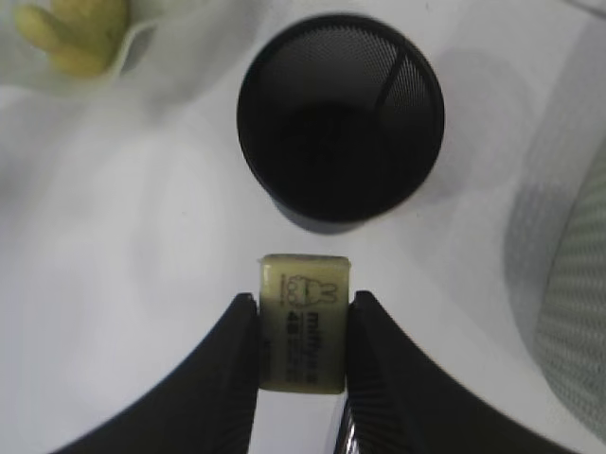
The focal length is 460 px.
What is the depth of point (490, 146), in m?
0.284
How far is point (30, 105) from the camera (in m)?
0.293
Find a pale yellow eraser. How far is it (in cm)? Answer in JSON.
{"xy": [304, 323], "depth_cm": 11.0}
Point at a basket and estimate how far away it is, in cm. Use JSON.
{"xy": [568, 284], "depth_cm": 23.6}
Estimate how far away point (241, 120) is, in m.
0.185
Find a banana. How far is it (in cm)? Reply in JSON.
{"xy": [76, 33], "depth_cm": 22.9}
